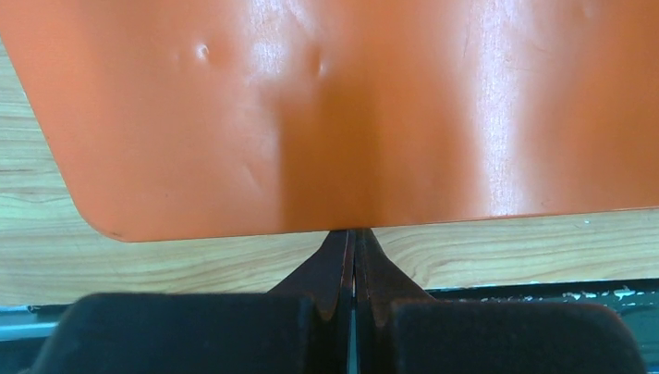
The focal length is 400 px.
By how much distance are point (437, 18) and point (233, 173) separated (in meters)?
0.074

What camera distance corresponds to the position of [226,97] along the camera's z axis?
0.116 m

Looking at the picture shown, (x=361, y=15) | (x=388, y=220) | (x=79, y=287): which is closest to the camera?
(x=361, y=15)

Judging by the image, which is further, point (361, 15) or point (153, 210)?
point (153, 210)

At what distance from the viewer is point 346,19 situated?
105mm

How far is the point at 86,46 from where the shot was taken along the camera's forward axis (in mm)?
113

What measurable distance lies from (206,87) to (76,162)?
5.0 centimetres

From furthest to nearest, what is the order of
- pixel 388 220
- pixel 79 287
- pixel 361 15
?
pixel 79 287 > pixel 388 220 > pixel 361 15

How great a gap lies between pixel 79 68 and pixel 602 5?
0.145 meters

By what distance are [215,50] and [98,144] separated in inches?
1.90

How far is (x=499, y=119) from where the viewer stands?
0.374 feet

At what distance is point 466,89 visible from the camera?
0.363 feet

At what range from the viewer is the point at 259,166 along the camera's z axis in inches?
4.87

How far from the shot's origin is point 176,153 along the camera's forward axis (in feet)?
0.406

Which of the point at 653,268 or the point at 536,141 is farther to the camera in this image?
the point at 653,268

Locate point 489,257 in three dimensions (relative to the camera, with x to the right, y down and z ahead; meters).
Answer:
(0.084, 0.037, 0.204)

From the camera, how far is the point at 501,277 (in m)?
0.209

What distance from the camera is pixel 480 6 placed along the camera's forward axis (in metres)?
0.102

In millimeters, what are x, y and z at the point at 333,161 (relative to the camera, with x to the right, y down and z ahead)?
(1, -8, 122)

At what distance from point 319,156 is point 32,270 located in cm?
19.9

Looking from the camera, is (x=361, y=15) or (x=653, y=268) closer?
(x=361, y=15)

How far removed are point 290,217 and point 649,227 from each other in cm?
18.4

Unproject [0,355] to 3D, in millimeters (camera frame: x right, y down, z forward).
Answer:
(-195, 100, 250)
